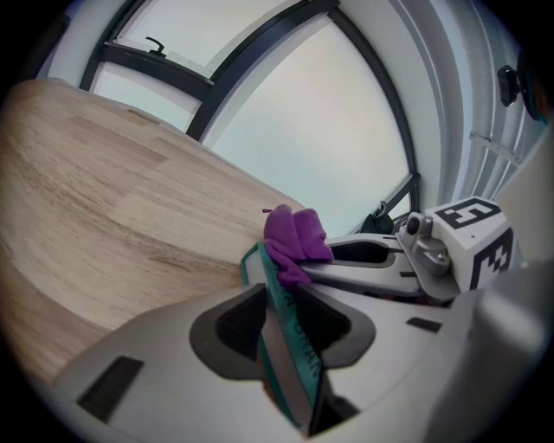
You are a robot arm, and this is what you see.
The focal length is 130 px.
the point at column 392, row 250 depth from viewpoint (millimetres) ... 101
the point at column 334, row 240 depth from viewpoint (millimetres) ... 142
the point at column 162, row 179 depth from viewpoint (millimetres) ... 132
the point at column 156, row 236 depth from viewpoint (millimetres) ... 88
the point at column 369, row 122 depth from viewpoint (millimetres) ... 629
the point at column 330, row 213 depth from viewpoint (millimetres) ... 1062
